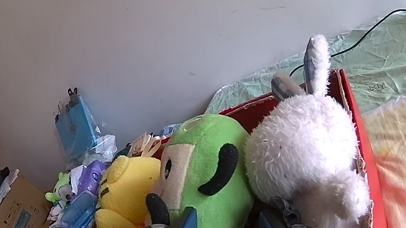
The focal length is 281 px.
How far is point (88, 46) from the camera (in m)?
0.733
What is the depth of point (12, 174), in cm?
100.4
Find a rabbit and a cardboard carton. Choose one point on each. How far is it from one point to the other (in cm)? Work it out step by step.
Rabbit: pixel (305, 162), depth ≈ 14.2 cm
Cardboard carton: pixel (16, 214), depth ≈ 93.7 cm
Offset in the image plane ≈ 102.1 cm
Depth offset = 93.7 − 14.2 = 79.5 cm
Distance = √(offset in the image plane² + depth offset²) = √(102.1² + 79.5²) = 129.4 cm
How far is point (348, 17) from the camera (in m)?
0.545
